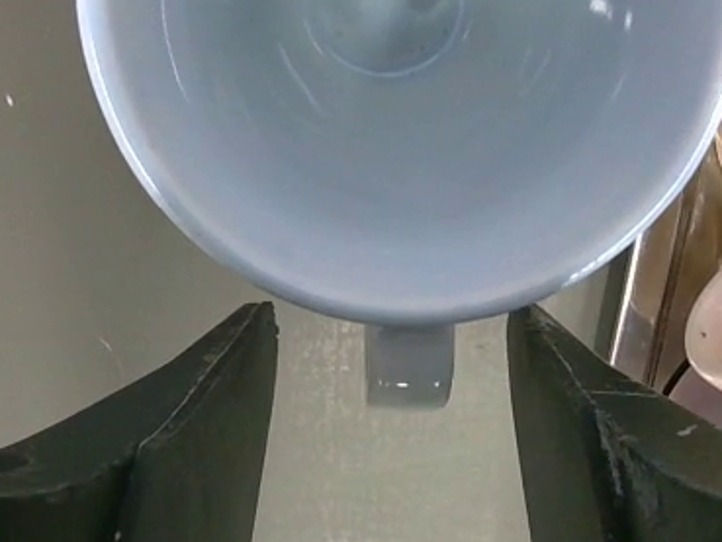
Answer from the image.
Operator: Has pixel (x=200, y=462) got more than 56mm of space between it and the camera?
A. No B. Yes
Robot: B
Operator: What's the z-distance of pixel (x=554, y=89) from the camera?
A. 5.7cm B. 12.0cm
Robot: B
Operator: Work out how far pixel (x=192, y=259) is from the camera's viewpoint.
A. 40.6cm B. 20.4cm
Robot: B
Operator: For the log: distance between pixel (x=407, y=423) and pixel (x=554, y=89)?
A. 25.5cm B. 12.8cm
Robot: B
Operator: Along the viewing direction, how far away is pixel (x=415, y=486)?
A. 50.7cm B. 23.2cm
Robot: B
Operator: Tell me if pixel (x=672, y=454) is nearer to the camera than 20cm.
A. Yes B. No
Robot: A
